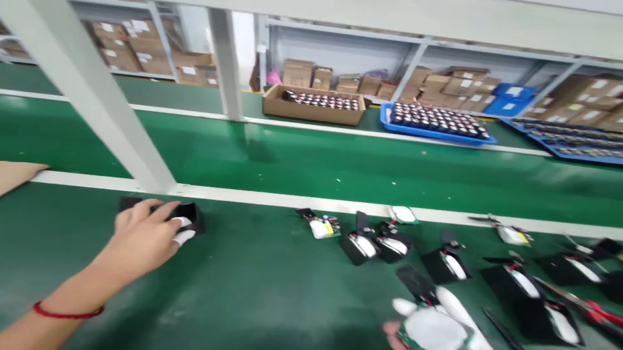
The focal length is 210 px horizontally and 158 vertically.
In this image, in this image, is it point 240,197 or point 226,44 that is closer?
point 240,197

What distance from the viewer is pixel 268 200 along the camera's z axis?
44.2 cm

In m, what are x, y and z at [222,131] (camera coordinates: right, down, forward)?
(-0.299, -0.196, 0.673)

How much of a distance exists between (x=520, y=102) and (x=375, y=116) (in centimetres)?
367.9

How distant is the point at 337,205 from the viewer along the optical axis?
45.5 cm

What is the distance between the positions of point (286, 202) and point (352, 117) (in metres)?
0.554

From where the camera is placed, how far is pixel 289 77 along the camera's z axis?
9.413ft

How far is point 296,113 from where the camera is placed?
78.5 centimetres

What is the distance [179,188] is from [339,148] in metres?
0.460

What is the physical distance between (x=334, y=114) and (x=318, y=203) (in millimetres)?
524

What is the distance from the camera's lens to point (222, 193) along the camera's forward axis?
448 millimetres

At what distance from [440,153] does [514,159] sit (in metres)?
0.283

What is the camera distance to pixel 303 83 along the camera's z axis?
294.5 cm

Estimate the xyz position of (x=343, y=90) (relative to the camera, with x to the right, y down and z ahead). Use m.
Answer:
(0.465, -1.636, 2.871)

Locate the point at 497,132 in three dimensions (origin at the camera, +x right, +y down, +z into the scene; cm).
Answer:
(83.0, -25.0, 90.8)

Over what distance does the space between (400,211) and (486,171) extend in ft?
1.413

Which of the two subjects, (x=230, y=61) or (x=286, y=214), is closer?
(x=286, y=214)

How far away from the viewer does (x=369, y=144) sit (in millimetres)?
692

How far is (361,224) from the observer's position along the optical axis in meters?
0.352

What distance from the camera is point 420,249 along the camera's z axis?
1.314 ft
